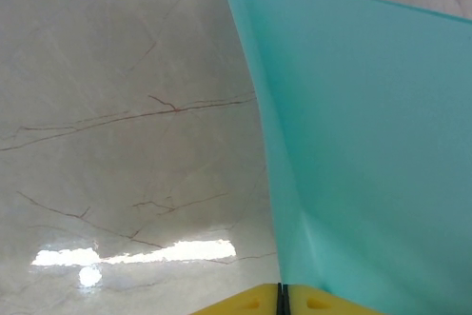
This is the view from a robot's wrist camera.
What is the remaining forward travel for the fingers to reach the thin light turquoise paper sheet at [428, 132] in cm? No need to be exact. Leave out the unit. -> 5
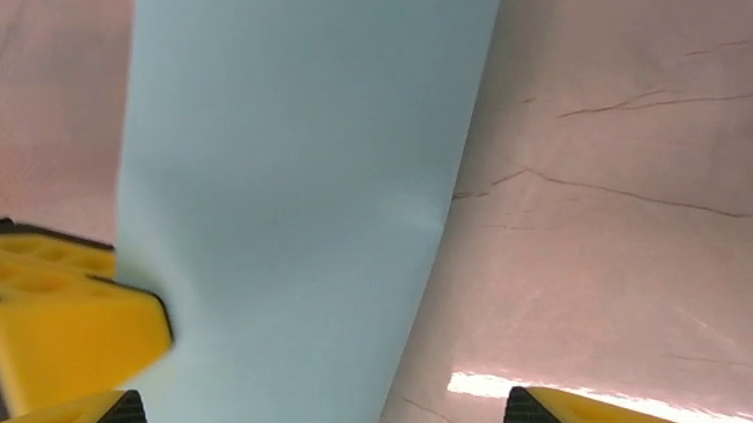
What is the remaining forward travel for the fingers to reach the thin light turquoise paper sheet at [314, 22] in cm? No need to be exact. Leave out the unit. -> 5
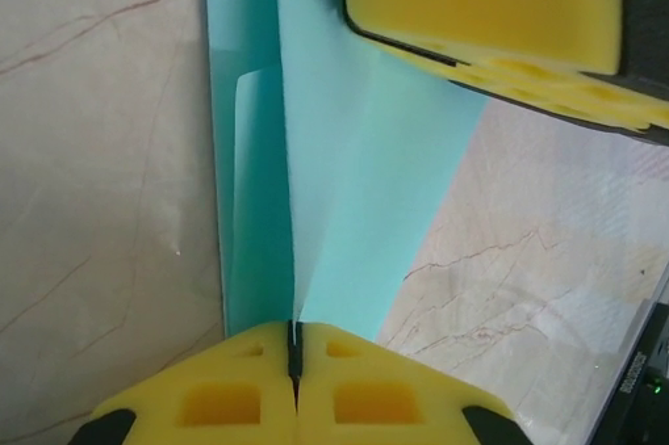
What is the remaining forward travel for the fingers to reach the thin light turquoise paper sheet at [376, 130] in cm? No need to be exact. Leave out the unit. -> 3
